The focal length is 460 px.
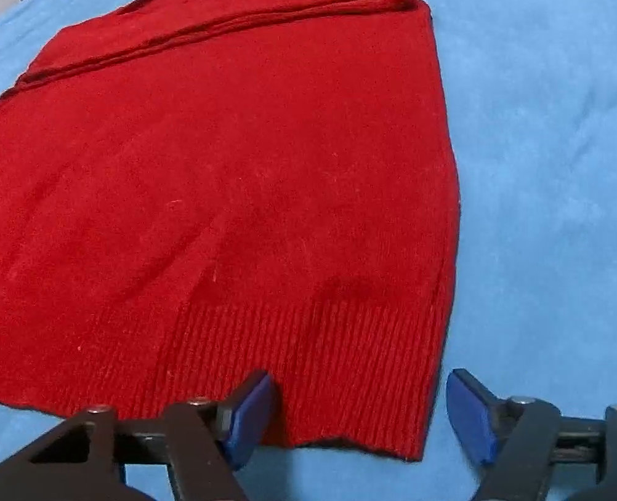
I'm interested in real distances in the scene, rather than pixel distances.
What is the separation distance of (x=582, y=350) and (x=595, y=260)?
0.155 ft

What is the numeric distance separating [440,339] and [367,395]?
3.7 cm

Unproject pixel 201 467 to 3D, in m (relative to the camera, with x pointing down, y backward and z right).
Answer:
(0.037, -0.072, -0.020)

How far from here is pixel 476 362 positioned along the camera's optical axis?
6.07 inches

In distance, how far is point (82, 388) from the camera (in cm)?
15.6

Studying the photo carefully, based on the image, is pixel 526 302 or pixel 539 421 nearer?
pixel 539 421

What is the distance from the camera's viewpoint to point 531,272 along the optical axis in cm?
17.4

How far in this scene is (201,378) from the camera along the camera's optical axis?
0.15m

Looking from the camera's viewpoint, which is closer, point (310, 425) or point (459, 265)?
point (310, 425)

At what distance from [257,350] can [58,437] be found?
3.27 inches

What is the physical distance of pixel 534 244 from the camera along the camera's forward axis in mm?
182

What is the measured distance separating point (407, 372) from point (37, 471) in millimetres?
114

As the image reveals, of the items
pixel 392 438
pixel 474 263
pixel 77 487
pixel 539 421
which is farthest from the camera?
pixel 474 263

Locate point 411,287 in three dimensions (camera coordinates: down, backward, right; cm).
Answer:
(1.4, -17.6, 4.0)

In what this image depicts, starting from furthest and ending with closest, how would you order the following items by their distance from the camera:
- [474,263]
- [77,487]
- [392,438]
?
[474,263], [392,438], [77,487]

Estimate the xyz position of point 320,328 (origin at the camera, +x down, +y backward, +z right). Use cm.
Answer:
(2.7, -15.7, 0.4)

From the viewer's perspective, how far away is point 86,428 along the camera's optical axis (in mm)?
85

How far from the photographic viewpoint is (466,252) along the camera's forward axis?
7.32 inches

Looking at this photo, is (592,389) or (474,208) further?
(474,208)

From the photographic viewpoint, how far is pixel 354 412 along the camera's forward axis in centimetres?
13.7

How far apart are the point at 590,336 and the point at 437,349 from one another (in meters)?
0.06

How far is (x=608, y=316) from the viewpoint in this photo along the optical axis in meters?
0.15
